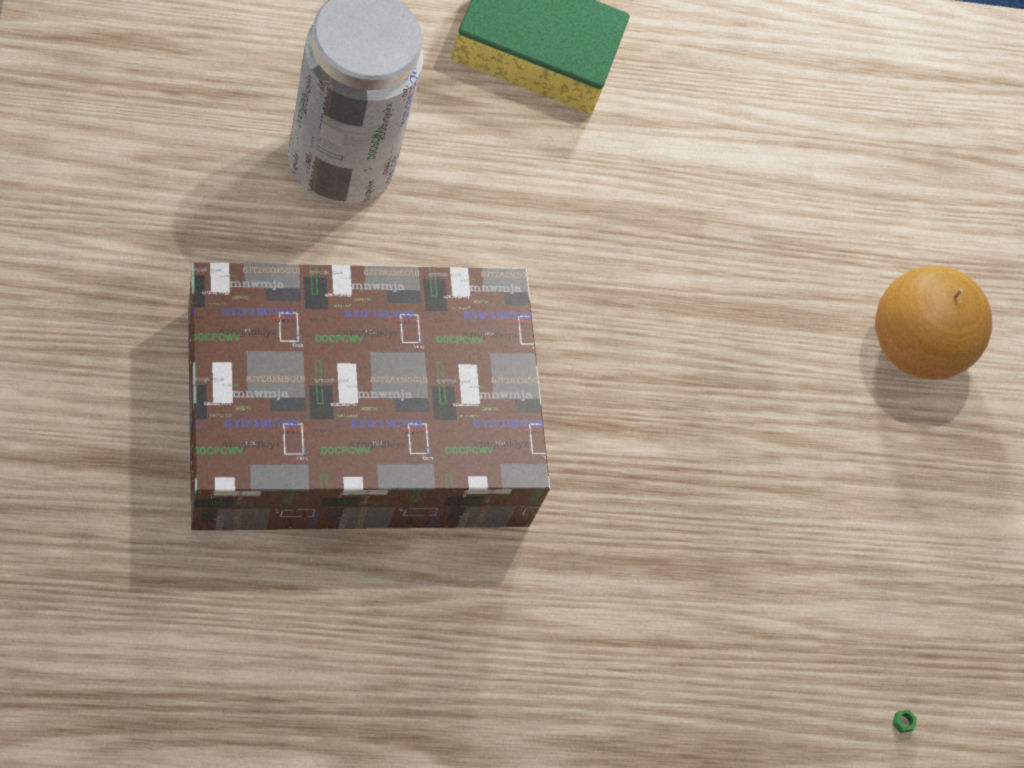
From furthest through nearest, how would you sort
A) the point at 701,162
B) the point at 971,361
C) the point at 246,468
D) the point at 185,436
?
the point at 701,162 → the point at 971,361 → the point at 185,436 → the point at 246,468

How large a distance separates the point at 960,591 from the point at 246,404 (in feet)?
1.60

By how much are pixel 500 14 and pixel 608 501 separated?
1.203 feet

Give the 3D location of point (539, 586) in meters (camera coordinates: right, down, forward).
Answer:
(0.017, 0.128, 1.154)

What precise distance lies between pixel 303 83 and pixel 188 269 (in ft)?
0.48

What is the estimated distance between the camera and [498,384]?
3.739 feet

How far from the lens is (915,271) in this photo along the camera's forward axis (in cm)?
124.8

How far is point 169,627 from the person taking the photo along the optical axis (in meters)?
1.09

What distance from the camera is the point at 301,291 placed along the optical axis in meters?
1.14

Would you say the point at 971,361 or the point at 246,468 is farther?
the point at 971,361

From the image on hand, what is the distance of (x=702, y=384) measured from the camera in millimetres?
1244

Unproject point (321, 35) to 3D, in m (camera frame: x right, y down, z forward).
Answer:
(-0.118, -0.216, 1.128)

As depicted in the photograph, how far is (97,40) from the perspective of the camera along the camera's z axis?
127.1 cm

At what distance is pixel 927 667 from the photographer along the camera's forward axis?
1182 millimetres

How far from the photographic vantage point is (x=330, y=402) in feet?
3.65

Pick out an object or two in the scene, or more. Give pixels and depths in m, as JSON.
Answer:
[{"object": "box", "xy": [363, 398], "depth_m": 1.117}, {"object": "jar", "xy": [354, 98], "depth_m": 1.136}]

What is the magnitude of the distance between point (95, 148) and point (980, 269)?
2.091 feet

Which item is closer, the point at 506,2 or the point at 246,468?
the point at 246,468
